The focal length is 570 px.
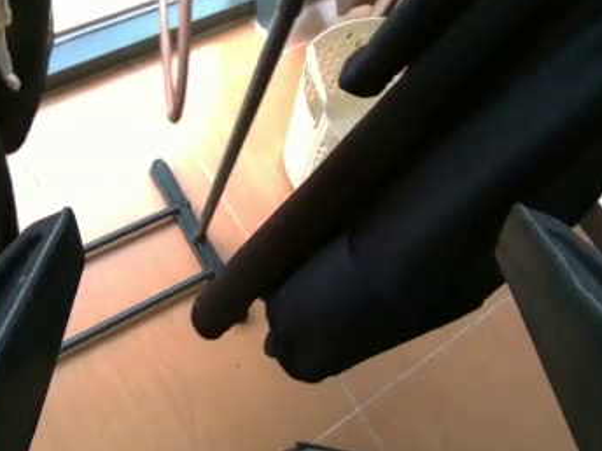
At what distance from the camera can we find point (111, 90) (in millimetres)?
1226

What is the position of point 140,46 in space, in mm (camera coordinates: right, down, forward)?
(-352, -392, 1232)

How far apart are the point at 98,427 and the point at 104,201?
0.450 meters

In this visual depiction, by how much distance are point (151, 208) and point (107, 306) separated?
22.5 cm

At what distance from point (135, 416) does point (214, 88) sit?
74.2cm

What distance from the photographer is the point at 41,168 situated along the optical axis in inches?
44.31

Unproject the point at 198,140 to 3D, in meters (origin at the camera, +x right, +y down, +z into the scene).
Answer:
(-0.230, -0.188, 1.260)

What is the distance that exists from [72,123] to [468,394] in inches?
41.42

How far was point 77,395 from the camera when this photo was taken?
3.356 feet

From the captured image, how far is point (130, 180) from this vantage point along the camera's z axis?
1.181m

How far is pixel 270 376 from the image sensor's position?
1155 mm

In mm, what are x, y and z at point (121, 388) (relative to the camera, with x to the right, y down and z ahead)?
(-346, 316, 1052)

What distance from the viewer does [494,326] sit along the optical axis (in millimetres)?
1370

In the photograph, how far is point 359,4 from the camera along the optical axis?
1.343 m

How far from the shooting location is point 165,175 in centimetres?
118.1

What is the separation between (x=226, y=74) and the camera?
133.2 cm

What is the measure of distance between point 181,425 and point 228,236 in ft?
1.318

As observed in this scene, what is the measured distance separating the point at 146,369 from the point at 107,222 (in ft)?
1.017
